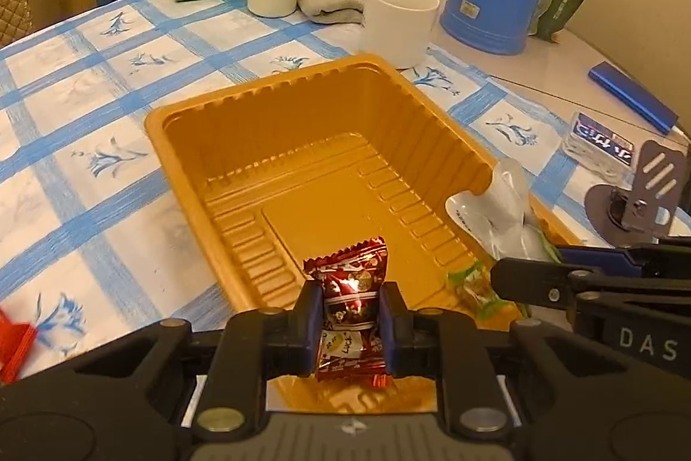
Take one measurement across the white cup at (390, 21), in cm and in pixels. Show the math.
Real size ≈ 7.7 cm
Edges: (363, 14), (430, 32)
Size in the image = √((430 - 363)² + (32 - 14)²) = 69 px
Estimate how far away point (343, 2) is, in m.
0.556
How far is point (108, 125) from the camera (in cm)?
38.4
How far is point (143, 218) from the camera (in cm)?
32.0
